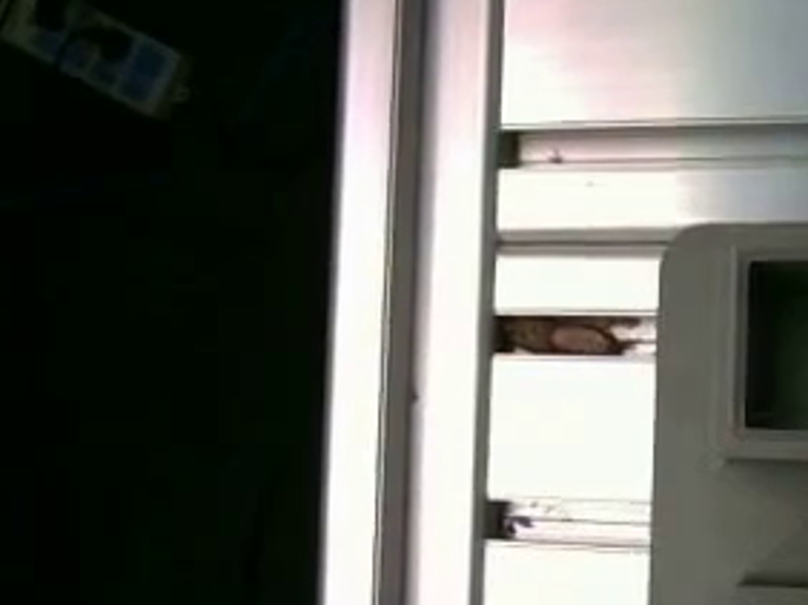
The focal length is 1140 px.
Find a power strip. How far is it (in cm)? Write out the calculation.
Pixel: (90, 47)
Edge pixels: (78, 79), (109, 18)
Span in pixels = sqrt((109 - 78)^2 + (79 - 18)^2) = 68 px
Actual span ≈ 6.8 cm
Depth = focal length * actual span / span in pixels = 1140 * 6.8 / 68 = 114.0 cm
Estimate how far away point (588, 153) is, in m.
0.239
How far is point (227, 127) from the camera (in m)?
1.072
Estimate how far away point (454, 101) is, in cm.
24.2
